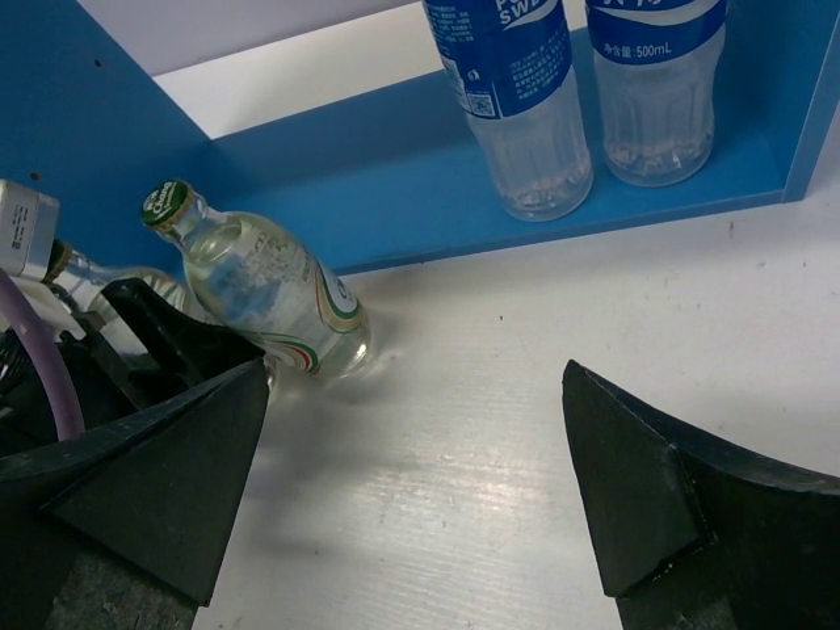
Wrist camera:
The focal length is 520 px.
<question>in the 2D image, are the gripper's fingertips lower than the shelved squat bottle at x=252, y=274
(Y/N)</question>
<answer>Y</answer>
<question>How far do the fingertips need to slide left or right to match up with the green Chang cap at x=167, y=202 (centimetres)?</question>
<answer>left by 11.8</answer>
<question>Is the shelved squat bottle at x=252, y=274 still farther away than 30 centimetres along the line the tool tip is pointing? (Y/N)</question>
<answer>N</answer>
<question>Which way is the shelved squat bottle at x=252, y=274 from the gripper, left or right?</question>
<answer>left</answer>
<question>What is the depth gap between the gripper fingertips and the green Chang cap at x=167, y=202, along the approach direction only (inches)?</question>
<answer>4.3</answer>
